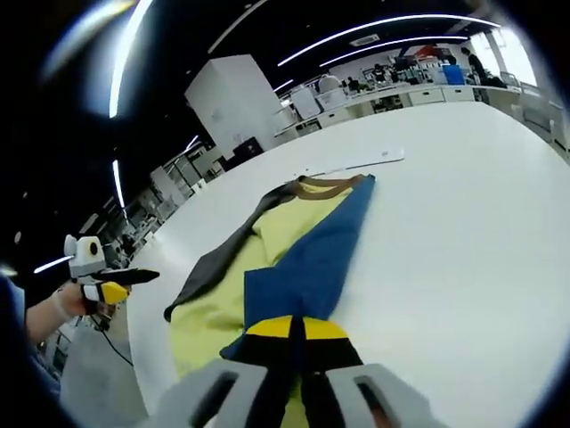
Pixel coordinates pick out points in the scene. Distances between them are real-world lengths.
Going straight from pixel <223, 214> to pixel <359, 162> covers 403 millimeters.
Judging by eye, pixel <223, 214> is 540 millimeters from the camera.
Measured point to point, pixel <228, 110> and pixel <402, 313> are 3330 millimeters apart.
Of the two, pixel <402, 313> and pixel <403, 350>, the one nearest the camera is pixel <403, 350>.
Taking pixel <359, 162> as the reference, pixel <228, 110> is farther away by 2142 millimeters.
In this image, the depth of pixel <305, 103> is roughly 2052 millimeters.
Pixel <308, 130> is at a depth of 2796 millimeters.
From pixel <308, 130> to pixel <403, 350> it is 3193 millimeters.
